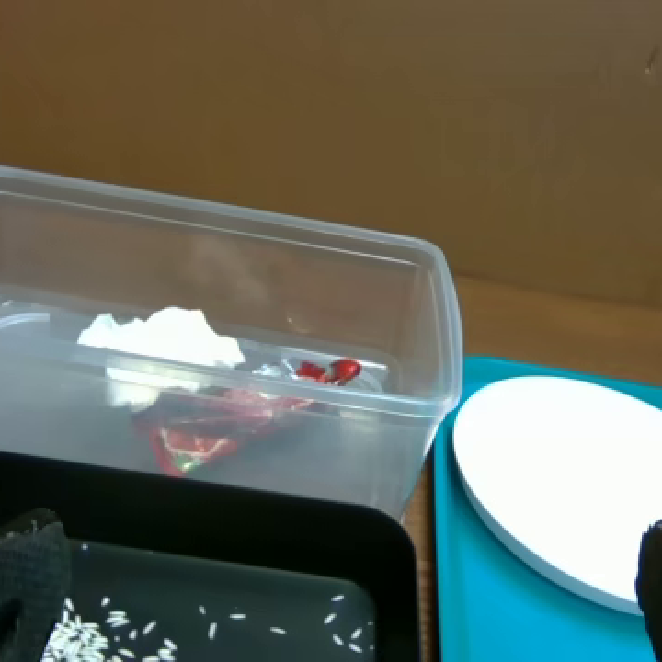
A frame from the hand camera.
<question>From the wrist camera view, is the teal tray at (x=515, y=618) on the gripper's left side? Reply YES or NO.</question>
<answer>NO</answer>
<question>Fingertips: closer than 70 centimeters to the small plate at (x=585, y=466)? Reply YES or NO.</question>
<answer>YES</answer>
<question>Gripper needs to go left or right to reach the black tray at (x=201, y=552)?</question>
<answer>That's left.</answer>
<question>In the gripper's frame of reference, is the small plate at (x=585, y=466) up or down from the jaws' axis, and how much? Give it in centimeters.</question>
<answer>You'd move 16.9 centimeters down.</answer>
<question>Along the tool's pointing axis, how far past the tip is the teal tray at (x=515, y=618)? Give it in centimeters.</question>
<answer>Roughly 12.1 centimeters ahead of the tips.</answer>
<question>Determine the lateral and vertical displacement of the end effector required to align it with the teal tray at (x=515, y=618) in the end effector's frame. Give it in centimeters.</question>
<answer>It's 7.5 centimeters right and 17.1 centimeters down.</answer>
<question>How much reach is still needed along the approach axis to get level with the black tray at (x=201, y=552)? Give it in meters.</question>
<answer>Estimated 0.133 meters.</answer>
